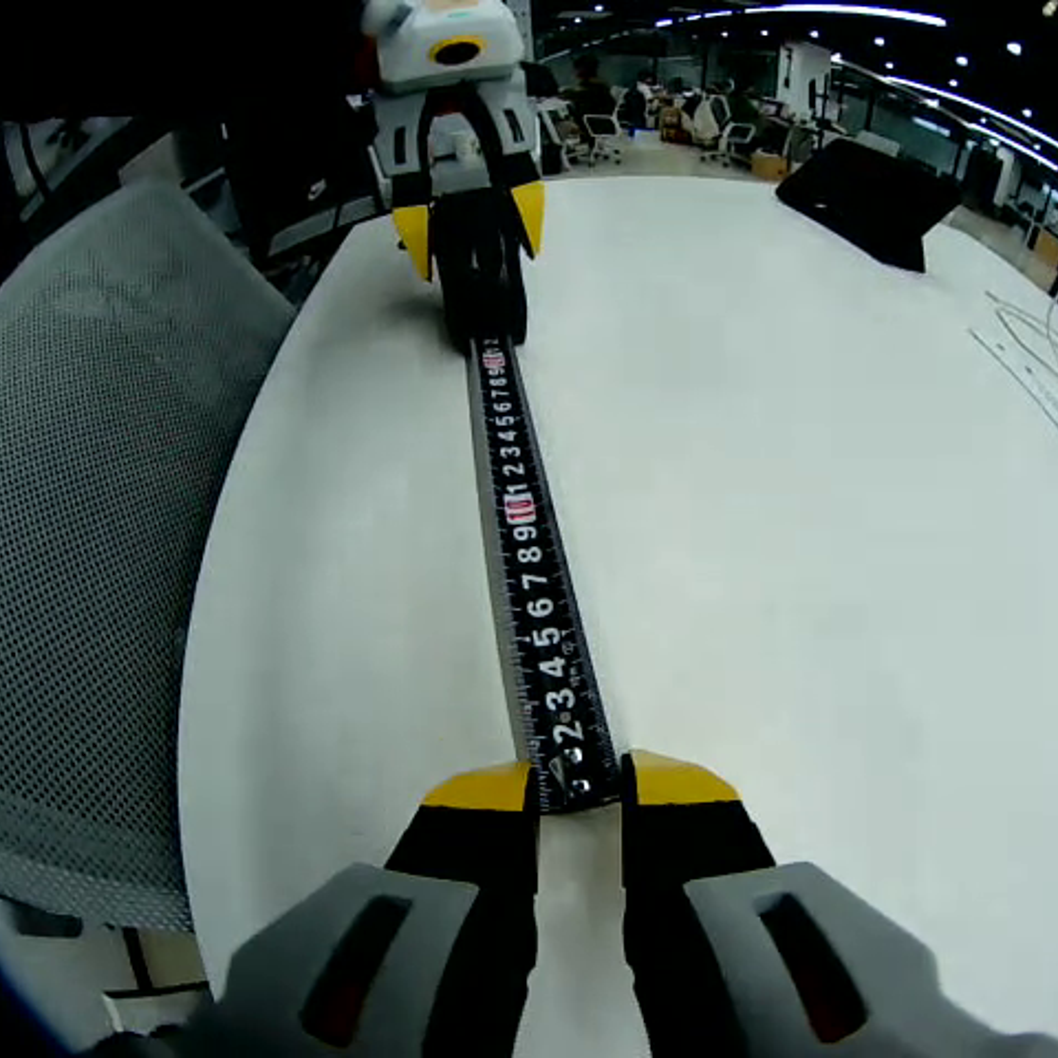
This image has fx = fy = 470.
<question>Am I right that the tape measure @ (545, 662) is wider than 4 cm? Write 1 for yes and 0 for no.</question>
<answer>0</answer>
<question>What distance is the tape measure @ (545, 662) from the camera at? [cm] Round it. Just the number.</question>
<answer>14</answer>
